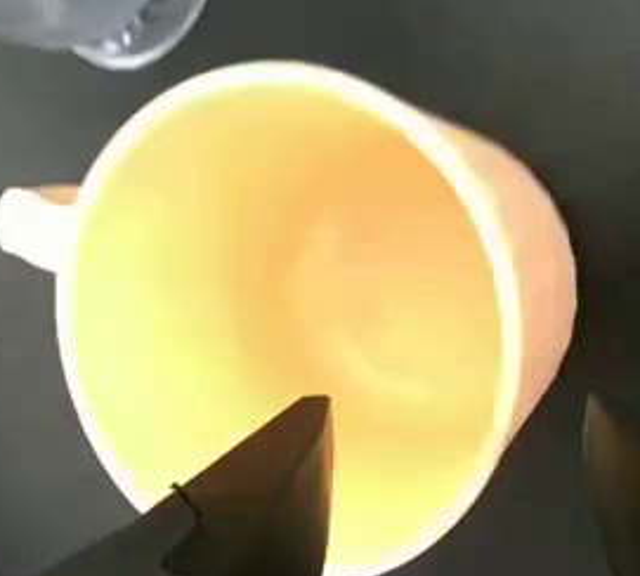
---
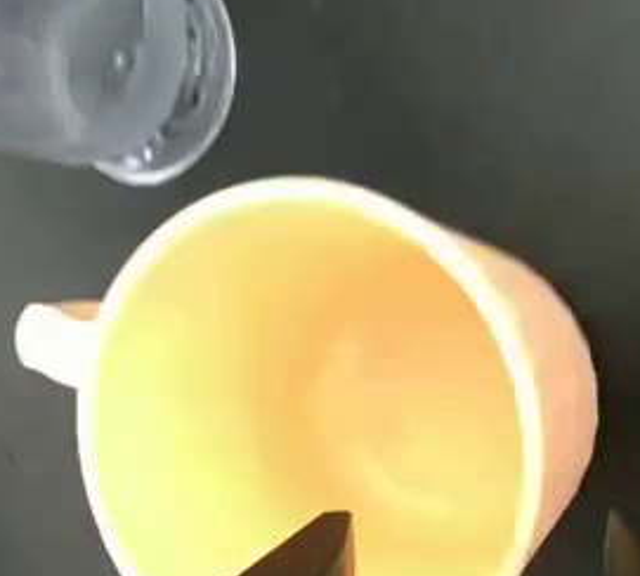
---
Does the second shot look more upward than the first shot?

yes

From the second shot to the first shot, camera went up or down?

down

